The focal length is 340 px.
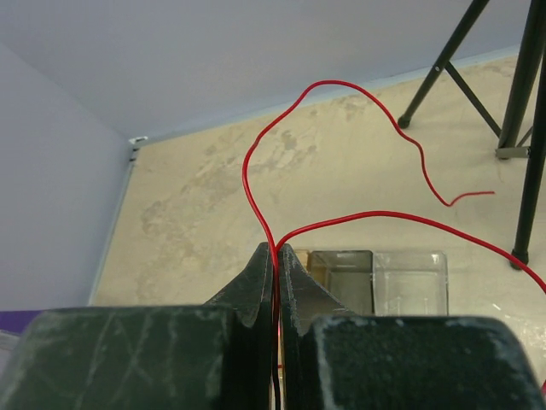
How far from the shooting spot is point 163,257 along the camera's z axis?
62.9cm

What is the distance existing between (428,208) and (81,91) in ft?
2.389

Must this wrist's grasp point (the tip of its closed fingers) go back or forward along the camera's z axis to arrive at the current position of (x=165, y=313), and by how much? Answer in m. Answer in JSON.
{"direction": "back", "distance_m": 0.116}

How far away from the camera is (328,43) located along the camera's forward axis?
56.1cm

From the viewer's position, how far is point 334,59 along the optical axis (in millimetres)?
589

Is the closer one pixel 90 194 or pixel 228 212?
pixel 228 212

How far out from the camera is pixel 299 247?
0.522m

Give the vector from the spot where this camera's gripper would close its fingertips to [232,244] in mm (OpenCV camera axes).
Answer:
(-79, 41, 426)

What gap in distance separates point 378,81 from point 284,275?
1.907ft

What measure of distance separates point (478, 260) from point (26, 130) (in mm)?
799

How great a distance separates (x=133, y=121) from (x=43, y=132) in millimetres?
187

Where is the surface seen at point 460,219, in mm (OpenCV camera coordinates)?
(239, 12, 442)

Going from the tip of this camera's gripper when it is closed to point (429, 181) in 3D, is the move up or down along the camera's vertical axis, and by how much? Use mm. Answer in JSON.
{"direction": "up", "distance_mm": 59}

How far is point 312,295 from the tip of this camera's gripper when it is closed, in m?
0.065

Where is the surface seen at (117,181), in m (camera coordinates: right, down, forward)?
(-0.399, -0.070, 0.820)

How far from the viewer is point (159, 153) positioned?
769 mm

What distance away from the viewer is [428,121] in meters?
0.520

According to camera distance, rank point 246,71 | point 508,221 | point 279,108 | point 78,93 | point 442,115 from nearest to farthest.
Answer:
point 508,221 → point 442,115 → point 246,71 → point 279,108 → point 78,93

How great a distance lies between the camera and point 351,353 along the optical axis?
0.031 metres

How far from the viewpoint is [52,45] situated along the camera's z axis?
2.023 ft

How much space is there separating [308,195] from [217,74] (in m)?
0.302

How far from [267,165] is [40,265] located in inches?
18.74

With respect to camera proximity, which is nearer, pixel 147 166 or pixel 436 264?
pixel 436 264

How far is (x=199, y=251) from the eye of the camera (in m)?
0.600

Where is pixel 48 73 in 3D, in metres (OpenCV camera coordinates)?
(-0.474, -0.279, 0.679)

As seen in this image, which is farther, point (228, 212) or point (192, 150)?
point (192, 150)

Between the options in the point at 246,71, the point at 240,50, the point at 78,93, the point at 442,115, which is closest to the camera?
the point at 442,115
